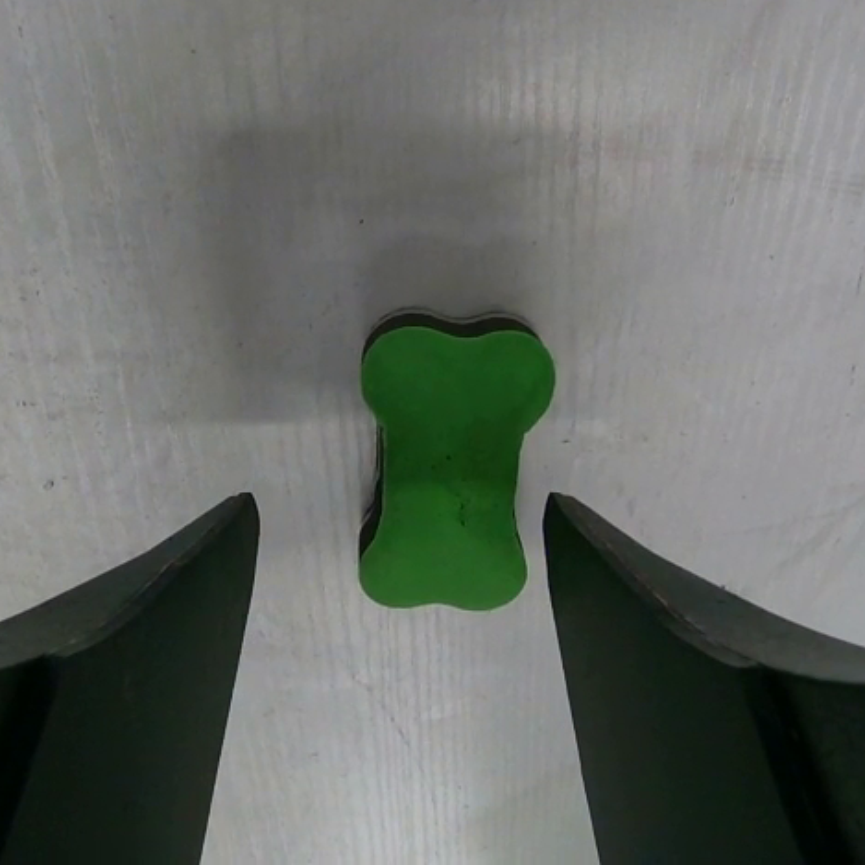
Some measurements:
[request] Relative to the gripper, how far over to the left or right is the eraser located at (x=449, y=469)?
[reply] It comes to 11 mm to the right.
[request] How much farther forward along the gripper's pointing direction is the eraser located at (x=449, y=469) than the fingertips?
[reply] It's 14 mm.
